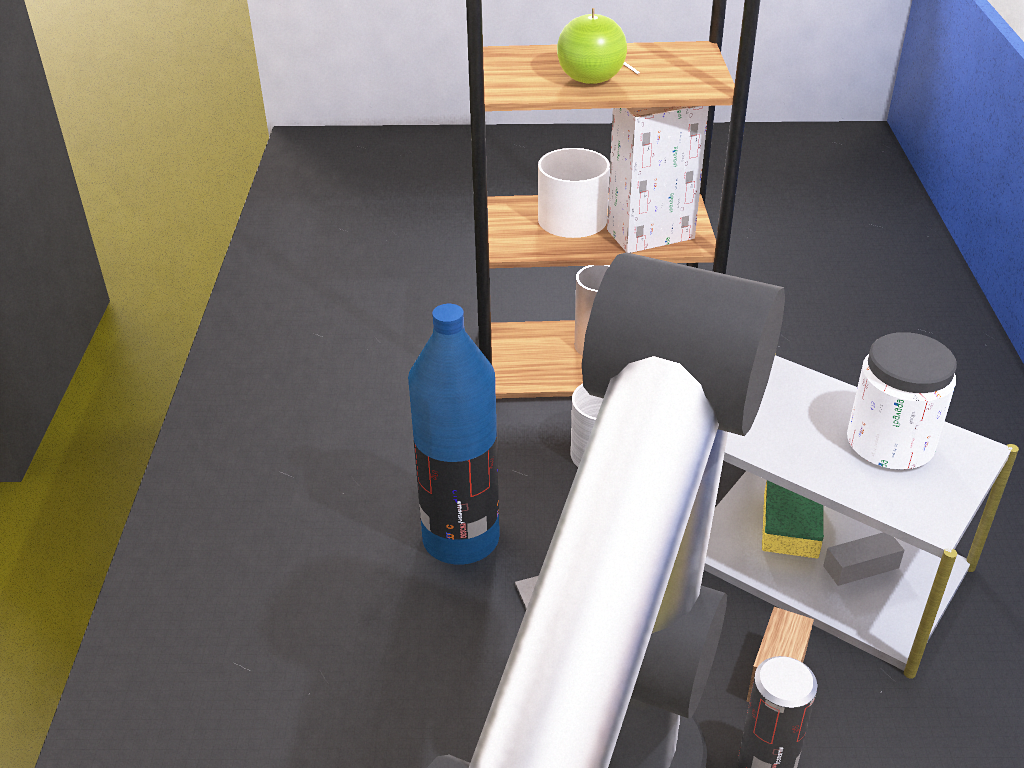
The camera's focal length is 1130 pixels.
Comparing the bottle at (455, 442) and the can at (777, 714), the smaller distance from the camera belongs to the can.
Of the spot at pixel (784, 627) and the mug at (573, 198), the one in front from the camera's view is the spot at pixel (784, 627).
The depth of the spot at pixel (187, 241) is 3.049 m.
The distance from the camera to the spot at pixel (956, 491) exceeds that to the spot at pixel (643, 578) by 0.379 m.
